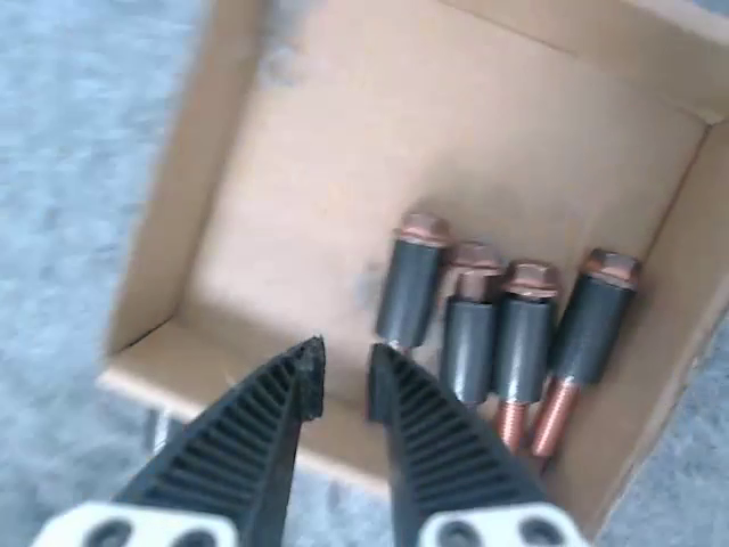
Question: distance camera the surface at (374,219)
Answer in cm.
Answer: 18.3 centimeters

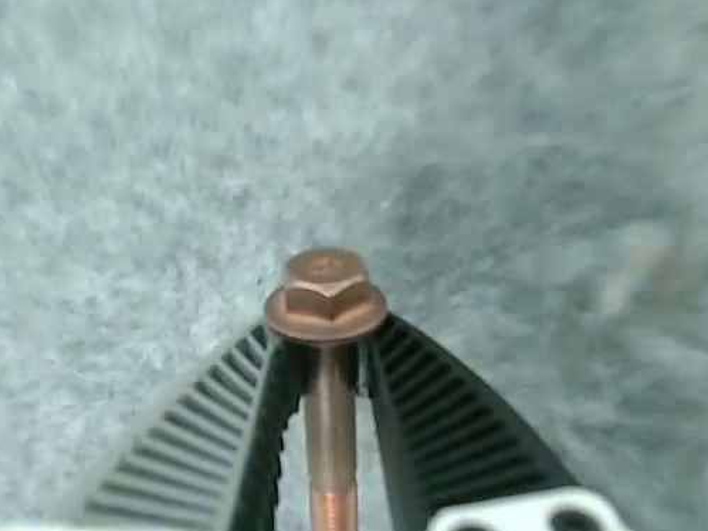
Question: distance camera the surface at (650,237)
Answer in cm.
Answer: 16.5 centimeters

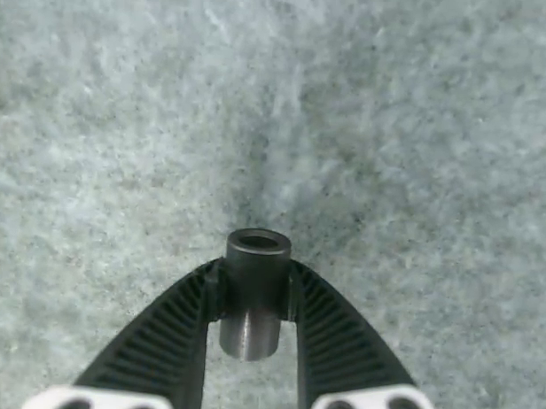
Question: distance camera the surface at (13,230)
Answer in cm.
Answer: 14.3 centimeters

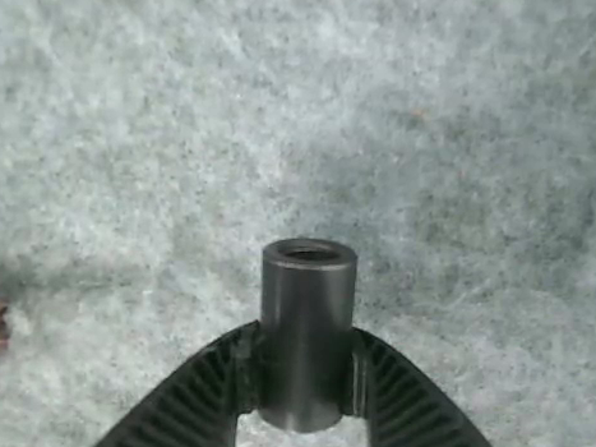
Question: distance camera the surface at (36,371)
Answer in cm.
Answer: 15.2 centimeters

